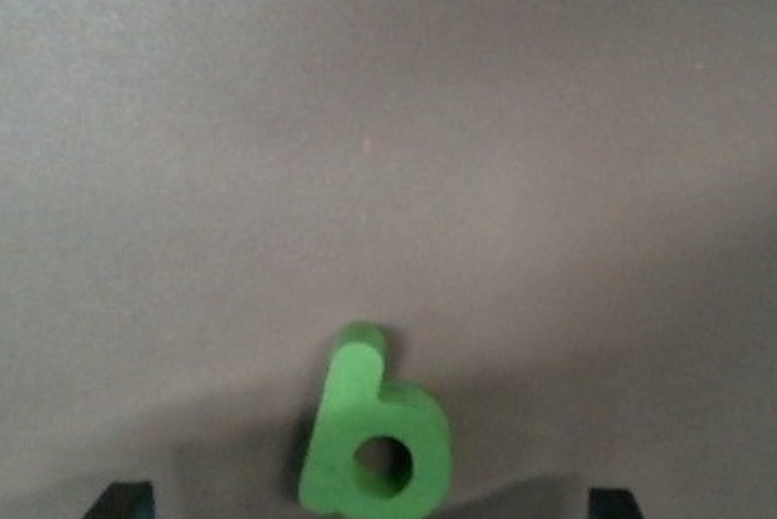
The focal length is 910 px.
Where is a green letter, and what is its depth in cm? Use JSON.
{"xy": [374, 435], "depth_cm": 15.0}
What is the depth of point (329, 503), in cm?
15.3
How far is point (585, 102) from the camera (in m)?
0.143
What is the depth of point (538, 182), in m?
0.147
